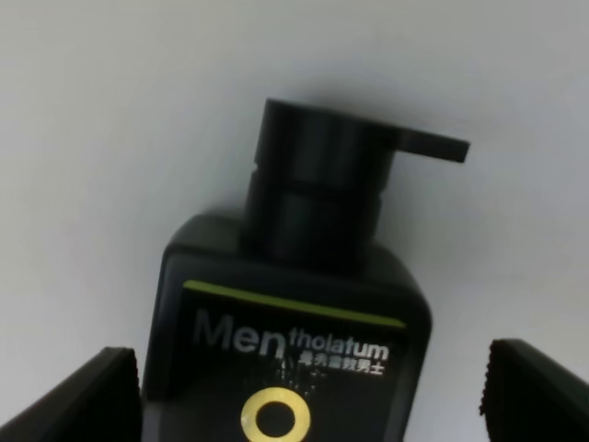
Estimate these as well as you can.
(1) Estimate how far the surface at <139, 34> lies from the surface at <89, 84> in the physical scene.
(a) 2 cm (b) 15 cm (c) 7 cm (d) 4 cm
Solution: a
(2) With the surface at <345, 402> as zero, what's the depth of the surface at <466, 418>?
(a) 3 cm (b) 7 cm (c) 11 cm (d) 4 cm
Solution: d
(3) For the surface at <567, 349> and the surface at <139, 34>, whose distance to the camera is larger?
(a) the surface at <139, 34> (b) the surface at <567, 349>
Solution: b
